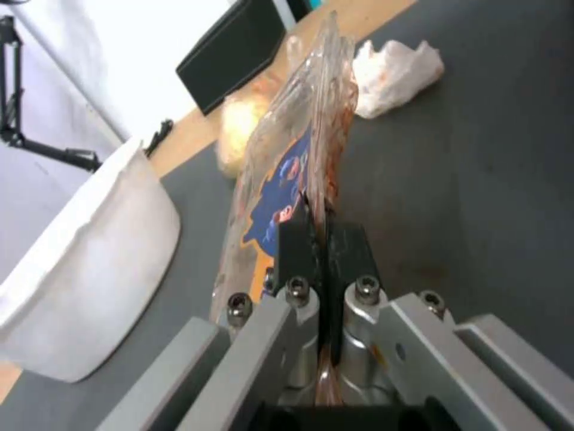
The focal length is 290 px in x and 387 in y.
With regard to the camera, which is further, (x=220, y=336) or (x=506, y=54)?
(x=506, y=54)

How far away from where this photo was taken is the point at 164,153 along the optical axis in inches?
28.39

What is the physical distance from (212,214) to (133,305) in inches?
4.32

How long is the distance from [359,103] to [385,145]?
1.96 inches

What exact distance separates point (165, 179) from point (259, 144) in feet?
1.366

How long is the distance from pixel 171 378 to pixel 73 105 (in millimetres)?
1051

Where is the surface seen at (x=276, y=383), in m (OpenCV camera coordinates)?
(-0.003, 0.033, 0.076)

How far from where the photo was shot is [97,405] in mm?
275

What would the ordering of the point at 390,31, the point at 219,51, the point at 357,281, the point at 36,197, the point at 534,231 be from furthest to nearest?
the point at 36,197 → the point at 219,51 → the point at 390,31 → the point at 534,231 → the point at 357,281

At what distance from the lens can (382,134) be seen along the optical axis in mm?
231

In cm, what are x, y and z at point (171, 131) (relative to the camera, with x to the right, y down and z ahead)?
(-33.3, -18.0, 82.6)

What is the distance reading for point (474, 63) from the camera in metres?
0.212

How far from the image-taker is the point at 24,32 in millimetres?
786

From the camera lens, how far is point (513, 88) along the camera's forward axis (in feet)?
0.583

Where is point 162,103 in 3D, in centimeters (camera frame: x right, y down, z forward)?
(-36.3, -24.3, 84.0)

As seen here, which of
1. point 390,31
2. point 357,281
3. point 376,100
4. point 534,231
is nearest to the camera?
point 357,281

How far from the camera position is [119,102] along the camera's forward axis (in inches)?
34.39

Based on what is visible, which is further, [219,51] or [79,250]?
[219,51]

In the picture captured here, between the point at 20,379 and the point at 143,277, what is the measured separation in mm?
311

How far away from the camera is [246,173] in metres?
0.200

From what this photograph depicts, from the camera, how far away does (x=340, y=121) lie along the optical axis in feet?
0.513

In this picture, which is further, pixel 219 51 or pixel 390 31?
pixel 219 51

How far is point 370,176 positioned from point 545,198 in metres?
0.100
